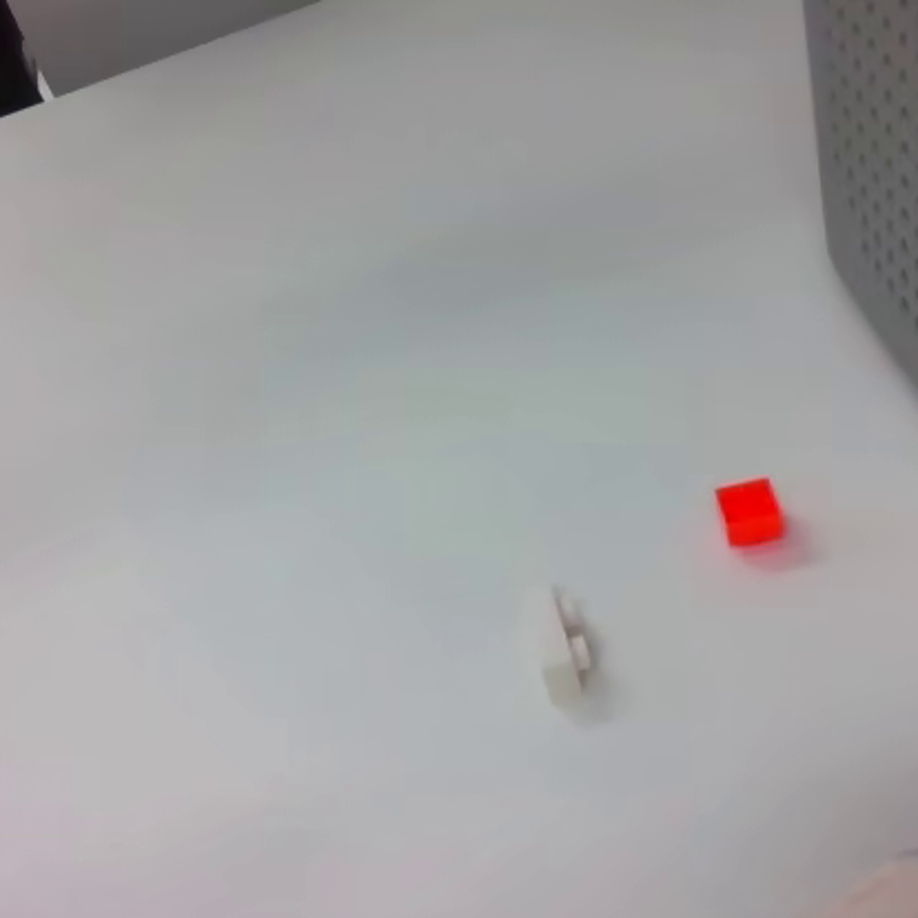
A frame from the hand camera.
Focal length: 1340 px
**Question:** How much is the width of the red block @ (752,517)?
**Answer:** I'd estimate 1.6 cm.

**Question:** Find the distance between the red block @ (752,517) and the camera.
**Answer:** It's about 38.2 cm away.

